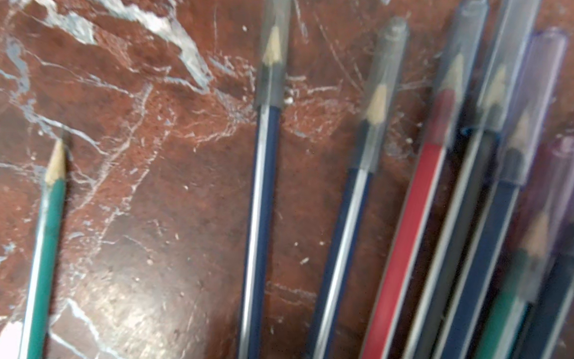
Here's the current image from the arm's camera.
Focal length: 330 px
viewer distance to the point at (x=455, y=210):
11 centimeters.
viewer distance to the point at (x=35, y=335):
10 centimeters.
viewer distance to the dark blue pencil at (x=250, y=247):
11 centimeters.
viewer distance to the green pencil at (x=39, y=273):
10 centimeters.
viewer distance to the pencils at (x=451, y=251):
11 centimeters.
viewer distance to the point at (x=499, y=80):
11 centimeters.
